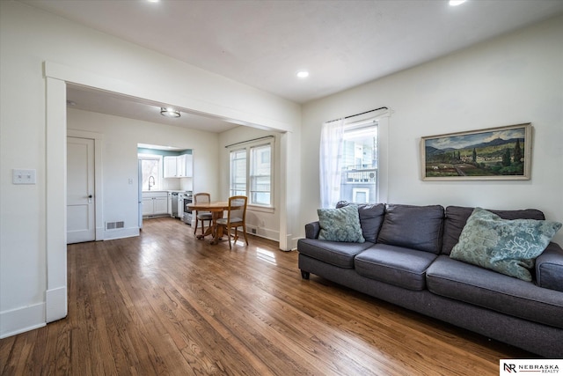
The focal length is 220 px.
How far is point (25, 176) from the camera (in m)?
1.848
